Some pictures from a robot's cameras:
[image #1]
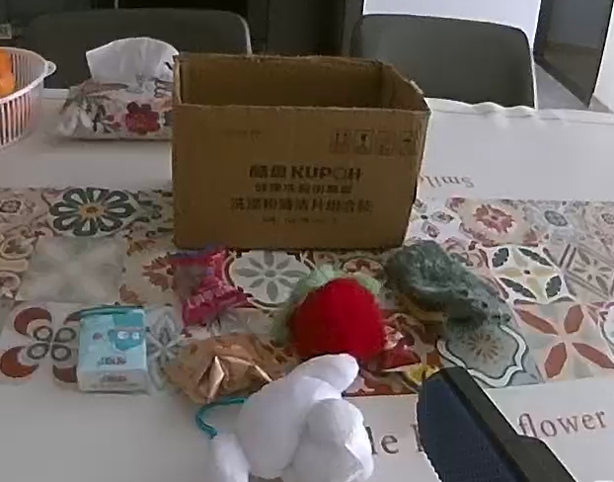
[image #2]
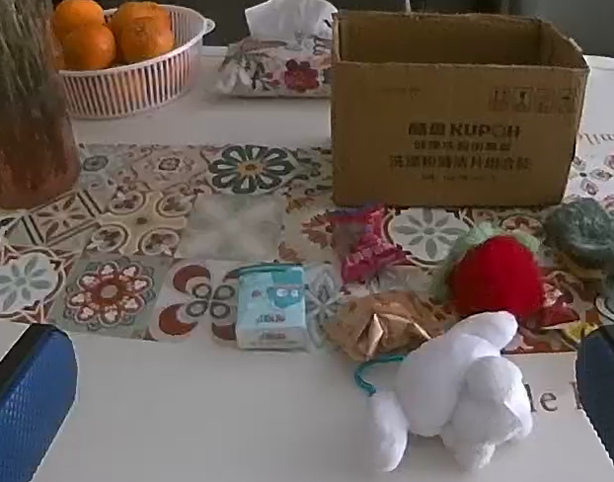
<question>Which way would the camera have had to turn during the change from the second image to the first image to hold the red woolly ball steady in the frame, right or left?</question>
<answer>left</answer>
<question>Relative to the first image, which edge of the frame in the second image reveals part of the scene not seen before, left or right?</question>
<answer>left</answer>
